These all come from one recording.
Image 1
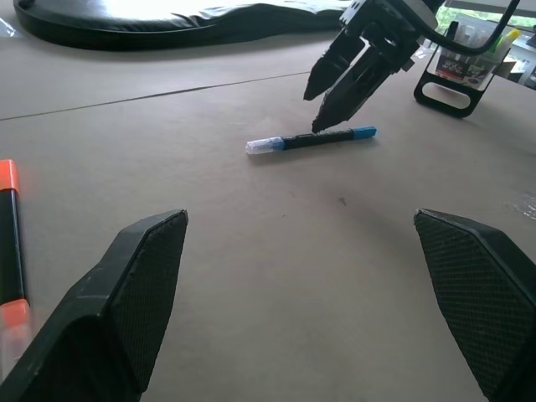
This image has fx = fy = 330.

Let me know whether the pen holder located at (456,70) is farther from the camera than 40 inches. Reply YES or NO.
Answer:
NO
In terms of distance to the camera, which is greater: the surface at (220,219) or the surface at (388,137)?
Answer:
the surface at (388,137)
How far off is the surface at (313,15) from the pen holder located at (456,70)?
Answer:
10.6 inches
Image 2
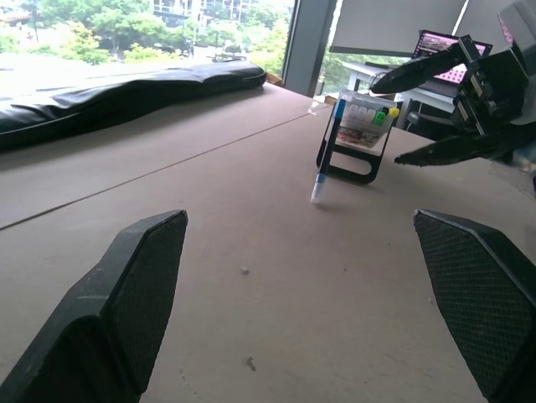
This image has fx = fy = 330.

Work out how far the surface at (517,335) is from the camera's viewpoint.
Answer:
2.4 inches
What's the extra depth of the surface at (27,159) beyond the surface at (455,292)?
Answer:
9.0 inches
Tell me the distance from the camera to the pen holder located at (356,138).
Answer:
14.9 inches
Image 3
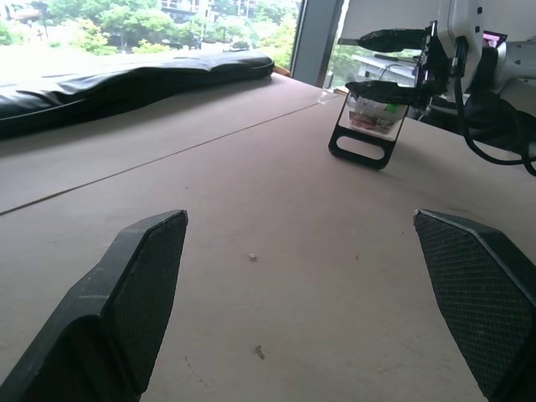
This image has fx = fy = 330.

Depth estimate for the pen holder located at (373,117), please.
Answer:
14.3 inches
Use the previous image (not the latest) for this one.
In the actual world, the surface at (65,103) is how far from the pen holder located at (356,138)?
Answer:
12.2 inches
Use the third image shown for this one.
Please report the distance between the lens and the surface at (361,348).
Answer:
7.1 inches
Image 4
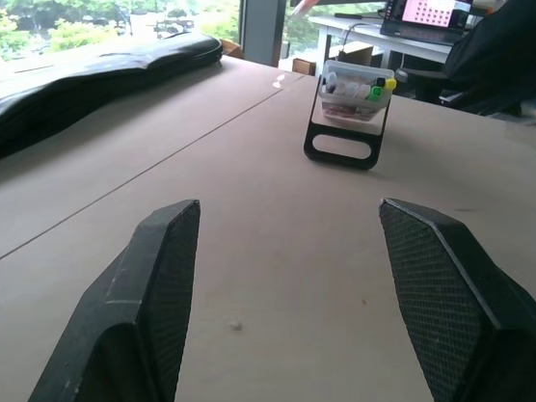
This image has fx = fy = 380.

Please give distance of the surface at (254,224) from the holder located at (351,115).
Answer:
6.2 inches
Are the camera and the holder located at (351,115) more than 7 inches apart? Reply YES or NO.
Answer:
YES
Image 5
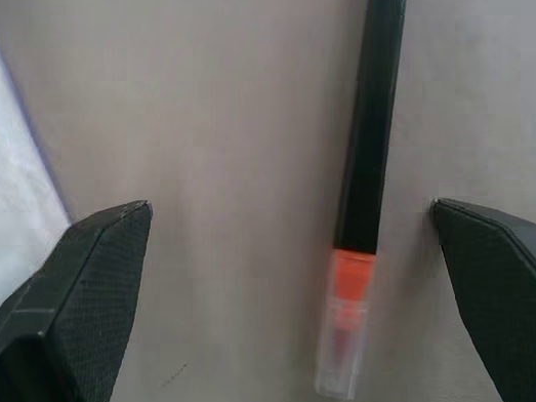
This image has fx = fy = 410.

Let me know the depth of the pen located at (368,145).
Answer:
4.0 inches
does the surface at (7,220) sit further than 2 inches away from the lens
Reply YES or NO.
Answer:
YES
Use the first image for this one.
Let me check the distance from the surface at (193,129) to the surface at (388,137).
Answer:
7.5 inches
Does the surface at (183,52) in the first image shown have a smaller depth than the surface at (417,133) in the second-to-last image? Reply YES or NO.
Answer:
YES
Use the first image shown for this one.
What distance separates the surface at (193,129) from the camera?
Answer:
11.1 inches
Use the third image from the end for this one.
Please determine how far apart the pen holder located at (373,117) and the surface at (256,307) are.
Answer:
10.2 inches
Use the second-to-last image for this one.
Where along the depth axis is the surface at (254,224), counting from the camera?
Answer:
11.3 inches
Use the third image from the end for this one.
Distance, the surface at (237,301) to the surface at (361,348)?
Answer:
2.9 inches
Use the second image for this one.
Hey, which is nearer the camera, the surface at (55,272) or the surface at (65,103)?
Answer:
the surface at (55,272)
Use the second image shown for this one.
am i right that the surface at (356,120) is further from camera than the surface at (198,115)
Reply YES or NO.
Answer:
NO
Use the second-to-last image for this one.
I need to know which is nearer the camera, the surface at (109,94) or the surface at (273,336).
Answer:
the surface at (273,336)
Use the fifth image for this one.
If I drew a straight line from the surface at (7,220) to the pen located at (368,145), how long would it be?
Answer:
3.4 inches
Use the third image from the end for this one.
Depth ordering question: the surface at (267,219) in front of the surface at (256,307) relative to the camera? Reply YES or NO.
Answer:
NO
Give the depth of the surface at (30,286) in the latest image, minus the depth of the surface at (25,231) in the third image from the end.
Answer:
-6.1 inches
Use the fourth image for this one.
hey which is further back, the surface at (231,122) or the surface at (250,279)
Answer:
the surface at (231,122)
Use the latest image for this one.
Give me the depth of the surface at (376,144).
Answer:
4.0 inches
